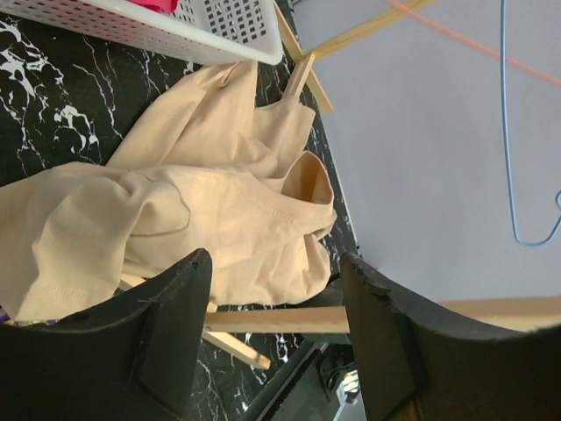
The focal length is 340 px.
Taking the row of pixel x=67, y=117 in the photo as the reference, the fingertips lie below it.
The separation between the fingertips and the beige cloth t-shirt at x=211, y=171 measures 0.231 metres.
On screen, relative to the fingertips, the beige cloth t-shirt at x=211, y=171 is higher.
